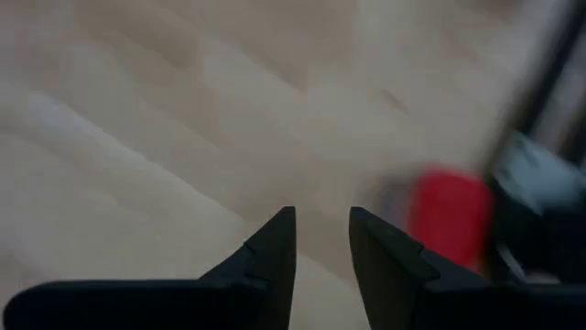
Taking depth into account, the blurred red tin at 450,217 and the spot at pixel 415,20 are 0.206m apart.
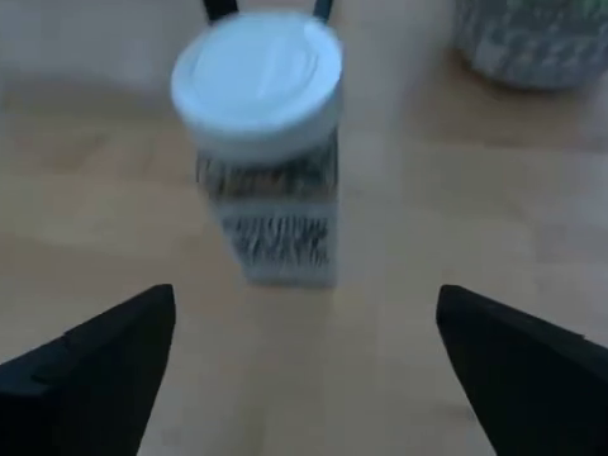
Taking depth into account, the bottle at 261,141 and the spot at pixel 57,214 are 0.175m apart.
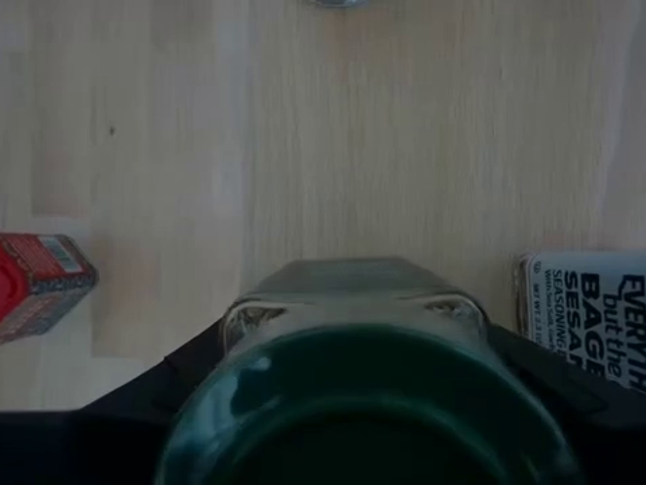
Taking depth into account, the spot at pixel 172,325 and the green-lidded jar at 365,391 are 0.279m apart.
